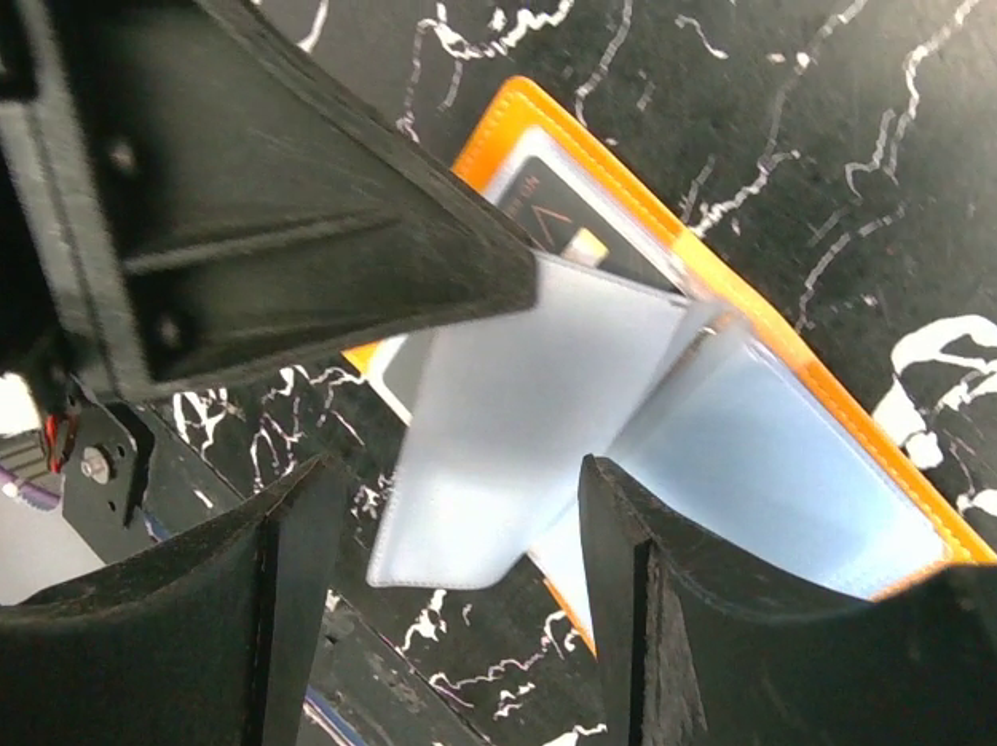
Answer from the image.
* **jaw tips to the dark grey VIP credit card at (568,227) forward along the approach axis:** 2 in
* **left or right from the jaws to the dark grey VIP credit card at (568,227):** right
